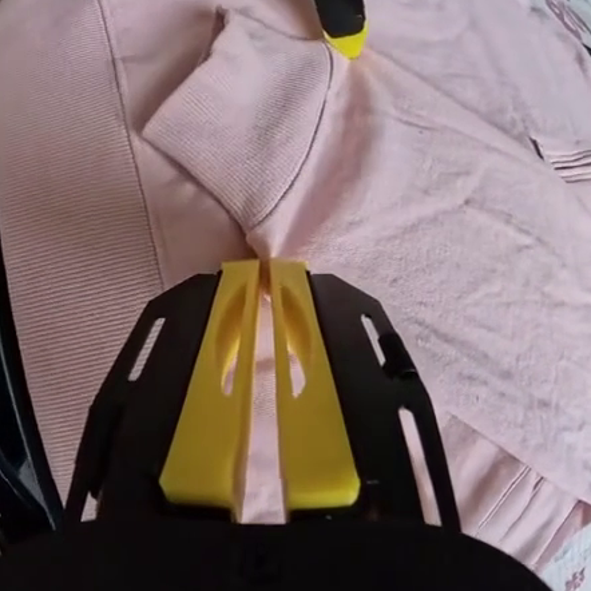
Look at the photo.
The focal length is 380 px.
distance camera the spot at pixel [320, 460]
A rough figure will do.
Roughly 7 centimetres from the viewpoint.
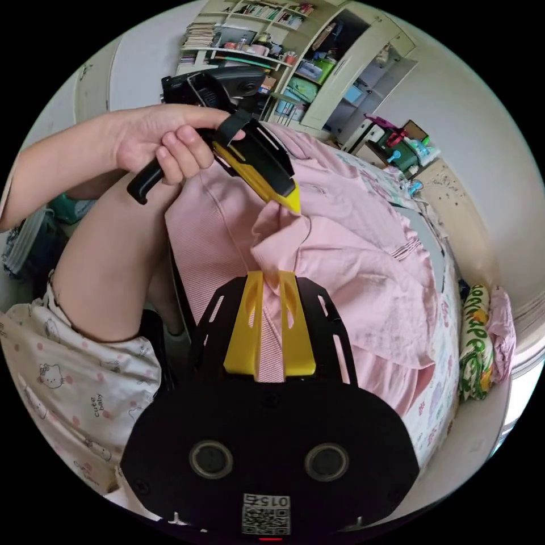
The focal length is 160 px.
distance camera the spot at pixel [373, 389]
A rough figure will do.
Roughly 20 centimetres from the viewpoint.
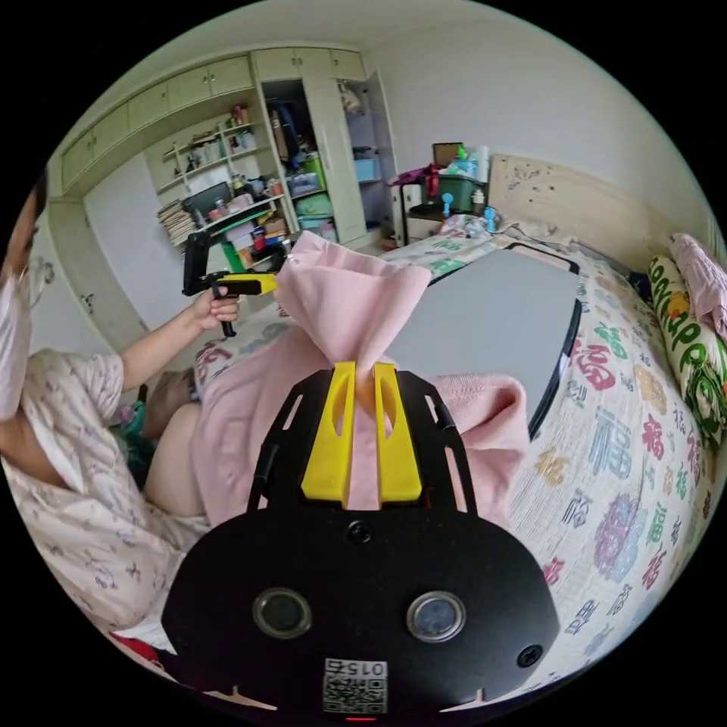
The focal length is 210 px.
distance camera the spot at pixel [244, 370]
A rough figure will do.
Roughly 58 centimetres from the viewpoint.
